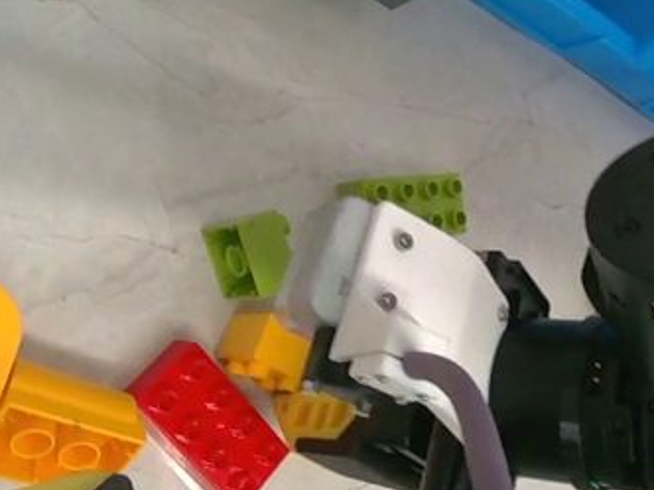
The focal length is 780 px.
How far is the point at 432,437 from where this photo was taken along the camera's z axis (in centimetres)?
25.2

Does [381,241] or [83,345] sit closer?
[381,241]

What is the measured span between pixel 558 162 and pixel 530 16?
0.329 ft

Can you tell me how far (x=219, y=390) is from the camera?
0.31 meters

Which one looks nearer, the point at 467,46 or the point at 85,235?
the point at 85,235

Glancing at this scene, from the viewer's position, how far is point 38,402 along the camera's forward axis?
0.854 ft

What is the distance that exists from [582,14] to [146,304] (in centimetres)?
26.8

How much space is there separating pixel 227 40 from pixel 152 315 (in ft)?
0.40

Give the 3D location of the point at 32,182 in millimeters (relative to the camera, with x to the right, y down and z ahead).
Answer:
(-106, -23, 296)

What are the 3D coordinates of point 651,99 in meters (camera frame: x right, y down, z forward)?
(0.206, -0.093, 0.468)

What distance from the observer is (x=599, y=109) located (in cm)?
49.5

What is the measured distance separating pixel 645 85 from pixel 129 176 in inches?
12.22

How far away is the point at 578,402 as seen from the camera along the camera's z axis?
0.23m

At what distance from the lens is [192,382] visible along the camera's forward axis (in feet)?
1.00

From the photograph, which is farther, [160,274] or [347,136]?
[347,136]

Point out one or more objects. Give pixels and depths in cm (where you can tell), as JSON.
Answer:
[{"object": "green plate", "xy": [414, 197]}, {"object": "green wedge", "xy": [249, 254], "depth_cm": 30.8}]

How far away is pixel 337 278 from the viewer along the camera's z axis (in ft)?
0.73

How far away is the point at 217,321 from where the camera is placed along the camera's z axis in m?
0.33
